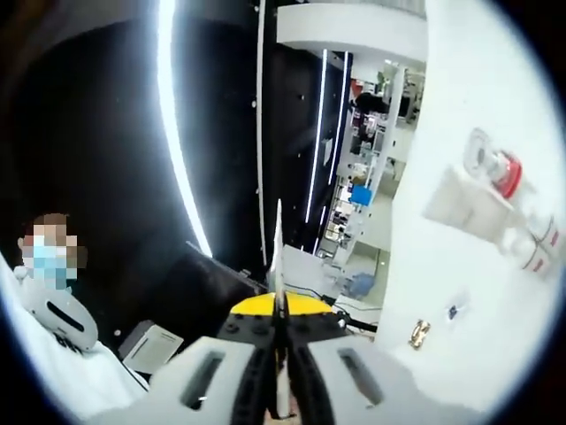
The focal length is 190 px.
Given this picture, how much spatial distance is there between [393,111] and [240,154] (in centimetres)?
240.2

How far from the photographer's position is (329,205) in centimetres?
582.9

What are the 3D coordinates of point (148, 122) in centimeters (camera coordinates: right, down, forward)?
(-131.5, -87.9, 133.0)

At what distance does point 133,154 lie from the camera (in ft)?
4.388

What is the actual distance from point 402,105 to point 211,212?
348.9 centimetres

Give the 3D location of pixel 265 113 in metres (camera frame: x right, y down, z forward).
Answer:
(-0.256, -1.611, 2.760)

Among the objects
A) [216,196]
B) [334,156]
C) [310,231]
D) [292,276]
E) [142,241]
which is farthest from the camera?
[310,231]

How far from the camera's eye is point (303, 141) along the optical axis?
3975 millimetres

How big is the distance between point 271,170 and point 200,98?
6.398ft

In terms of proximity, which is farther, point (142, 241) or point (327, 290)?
point (327, 290)

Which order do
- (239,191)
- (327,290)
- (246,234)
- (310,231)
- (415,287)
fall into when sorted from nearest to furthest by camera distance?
(415,287) → (239,191) → (246,234) → (327,290) → (310,231)

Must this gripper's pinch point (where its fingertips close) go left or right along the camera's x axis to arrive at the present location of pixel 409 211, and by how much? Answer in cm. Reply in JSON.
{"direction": "right", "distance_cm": 54.8}

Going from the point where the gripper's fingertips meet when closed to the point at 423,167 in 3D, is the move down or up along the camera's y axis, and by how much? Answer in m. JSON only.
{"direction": "up", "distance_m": 0.240}

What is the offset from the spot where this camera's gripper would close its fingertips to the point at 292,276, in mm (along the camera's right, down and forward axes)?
(258, 1542, 4243)

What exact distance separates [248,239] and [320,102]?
3598mm

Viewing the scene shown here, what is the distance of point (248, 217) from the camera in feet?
10.774

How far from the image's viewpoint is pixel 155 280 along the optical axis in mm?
1932

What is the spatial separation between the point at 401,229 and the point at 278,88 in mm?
3077

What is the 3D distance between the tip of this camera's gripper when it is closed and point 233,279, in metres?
0.528

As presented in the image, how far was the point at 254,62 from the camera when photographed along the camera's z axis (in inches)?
79.96

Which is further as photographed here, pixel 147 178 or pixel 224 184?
pixel 224 184

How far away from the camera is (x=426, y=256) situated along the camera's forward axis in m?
0.386

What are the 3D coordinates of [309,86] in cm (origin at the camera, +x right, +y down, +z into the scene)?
(63.4, -277.1, 340.8)

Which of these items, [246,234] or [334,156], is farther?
[334,156]

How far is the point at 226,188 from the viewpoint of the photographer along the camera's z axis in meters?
2.624

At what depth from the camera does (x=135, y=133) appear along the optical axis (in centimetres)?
126.6

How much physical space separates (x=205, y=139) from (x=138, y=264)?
174.9 cm
